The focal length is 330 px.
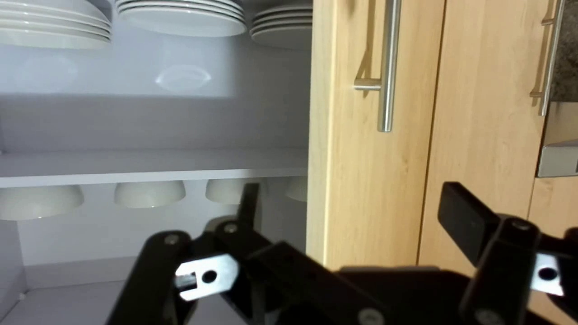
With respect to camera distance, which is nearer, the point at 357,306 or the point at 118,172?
the point at 357,306

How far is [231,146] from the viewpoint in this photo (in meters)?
0.760

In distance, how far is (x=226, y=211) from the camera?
815mm

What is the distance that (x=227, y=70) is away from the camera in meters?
0.724

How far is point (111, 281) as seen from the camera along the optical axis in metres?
0.787

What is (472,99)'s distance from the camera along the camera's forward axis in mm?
584

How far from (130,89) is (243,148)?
0.262 meters

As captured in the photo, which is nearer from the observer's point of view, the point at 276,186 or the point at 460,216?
the point at 460,216

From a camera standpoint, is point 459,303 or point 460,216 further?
point 460,216

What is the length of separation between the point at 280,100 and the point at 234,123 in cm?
11.8

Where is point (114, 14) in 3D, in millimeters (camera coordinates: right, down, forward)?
(-336, -284, 632)

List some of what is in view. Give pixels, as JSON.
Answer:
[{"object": "door", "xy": [374, 189]}, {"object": "handle", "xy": [389, 67]}]

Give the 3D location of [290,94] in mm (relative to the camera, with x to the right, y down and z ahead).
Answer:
(-2, -159, 768)

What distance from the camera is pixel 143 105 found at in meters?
0.696

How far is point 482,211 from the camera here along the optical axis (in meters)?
0.129

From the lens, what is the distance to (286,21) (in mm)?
535

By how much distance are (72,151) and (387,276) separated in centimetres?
74.5

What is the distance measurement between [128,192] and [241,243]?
0.563m
